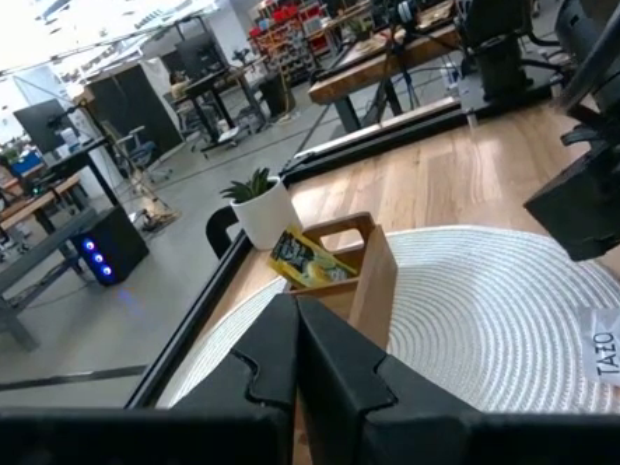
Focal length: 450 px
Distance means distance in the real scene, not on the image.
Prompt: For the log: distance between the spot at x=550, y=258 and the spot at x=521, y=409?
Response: around 148mm

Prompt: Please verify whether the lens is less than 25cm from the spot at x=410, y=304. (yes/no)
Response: no

